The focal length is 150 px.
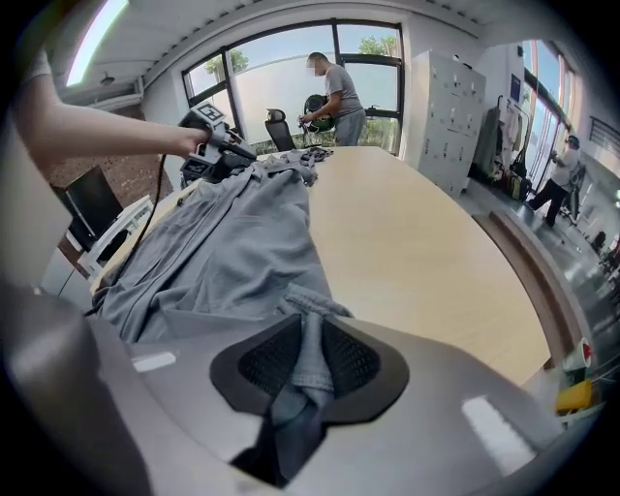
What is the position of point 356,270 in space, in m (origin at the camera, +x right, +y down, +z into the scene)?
(0.049, 0.030, 0.165)

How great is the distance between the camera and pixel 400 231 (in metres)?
0.203

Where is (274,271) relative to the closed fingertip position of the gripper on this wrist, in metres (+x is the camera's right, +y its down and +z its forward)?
(-0.037, -0.023, 0.050)

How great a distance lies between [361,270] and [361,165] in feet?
1.390

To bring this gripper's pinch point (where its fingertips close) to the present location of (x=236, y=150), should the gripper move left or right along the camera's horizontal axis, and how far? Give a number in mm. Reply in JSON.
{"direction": "left", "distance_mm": 172}

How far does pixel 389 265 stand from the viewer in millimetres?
163

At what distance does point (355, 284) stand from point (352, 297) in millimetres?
17

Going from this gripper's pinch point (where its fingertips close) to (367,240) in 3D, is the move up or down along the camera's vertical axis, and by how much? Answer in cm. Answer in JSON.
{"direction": "up", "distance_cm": 5.9}

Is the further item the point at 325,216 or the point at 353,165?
the point at 353,165

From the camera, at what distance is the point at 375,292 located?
144 mm

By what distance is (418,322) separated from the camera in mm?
114

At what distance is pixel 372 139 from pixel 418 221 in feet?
8.145

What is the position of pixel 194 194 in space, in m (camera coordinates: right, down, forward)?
(-0.393, -0.166, 0.383)

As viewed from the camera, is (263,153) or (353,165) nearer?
(353,165)

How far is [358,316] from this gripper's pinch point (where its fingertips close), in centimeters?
5.6

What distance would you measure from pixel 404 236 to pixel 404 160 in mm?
2278

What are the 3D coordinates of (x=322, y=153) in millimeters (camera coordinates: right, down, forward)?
(30, -374, 538)

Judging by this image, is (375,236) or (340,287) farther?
(375,236)

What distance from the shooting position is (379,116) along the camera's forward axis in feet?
5.425

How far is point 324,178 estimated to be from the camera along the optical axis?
37.4 cm

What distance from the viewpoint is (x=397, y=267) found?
160 millimetres

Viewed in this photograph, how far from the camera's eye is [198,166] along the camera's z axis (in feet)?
0.751

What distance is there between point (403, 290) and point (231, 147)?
40.8 centimetres

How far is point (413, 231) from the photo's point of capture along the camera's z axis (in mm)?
200

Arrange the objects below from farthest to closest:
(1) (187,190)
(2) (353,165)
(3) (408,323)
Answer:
(1) (187,190) > (2) (353,165) > (3) (408,323)

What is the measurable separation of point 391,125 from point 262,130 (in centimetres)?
207.0

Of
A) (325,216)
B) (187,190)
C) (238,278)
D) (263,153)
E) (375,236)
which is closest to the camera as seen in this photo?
(238,278)
